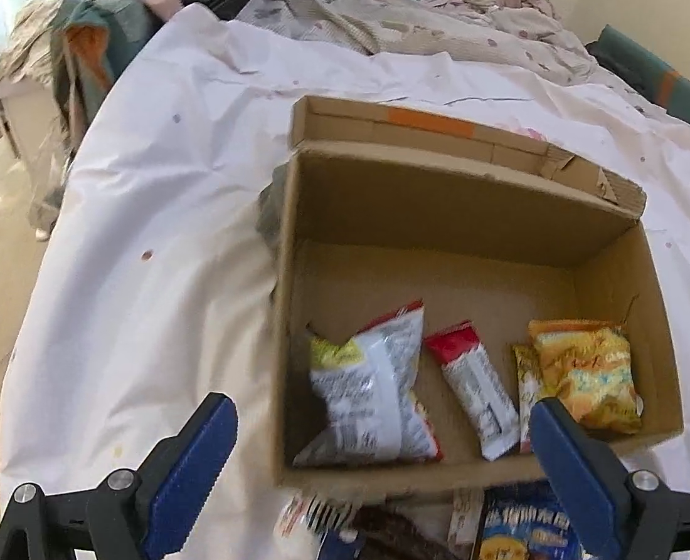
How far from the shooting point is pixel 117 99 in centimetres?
33.7

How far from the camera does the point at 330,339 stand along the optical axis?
0.28 m

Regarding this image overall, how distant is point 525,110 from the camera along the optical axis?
629 mm

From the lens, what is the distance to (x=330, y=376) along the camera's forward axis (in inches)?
8.56

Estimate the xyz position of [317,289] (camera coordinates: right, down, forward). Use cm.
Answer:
(-2.1, 0.7, 29.4)

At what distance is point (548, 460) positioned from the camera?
0.283 ft

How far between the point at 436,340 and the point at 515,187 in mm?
125

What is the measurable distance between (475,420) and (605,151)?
22.45 inches

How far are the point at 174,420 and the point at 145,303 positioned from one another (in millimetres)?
102

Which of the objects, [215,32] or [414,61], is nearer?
[215,32]

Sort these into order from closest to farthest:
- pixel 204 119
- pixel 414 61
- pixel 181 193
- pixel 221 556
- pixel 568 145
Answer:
pixel 221 556 < pixel 181 193 < pixel 204 119 < pixel 568 145 < pixel 414 61

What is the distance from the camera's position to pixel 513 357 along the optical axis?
0.29 meters

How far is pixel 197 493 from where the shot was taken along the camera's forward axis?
0.08 m

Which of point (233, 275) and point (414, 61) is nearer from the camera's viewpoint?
point (233, 275)

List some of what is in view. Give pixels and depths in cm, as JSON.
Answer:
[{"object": "cardboard box", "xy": [625, 243], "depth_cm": 26.7}]

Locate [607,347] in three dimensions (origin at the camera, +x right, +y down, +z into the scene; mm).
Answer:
(199, 50, 242)

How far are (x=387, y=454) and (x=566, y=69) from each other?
1.06m

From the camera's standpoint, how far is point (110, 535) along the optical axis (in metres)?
0.05
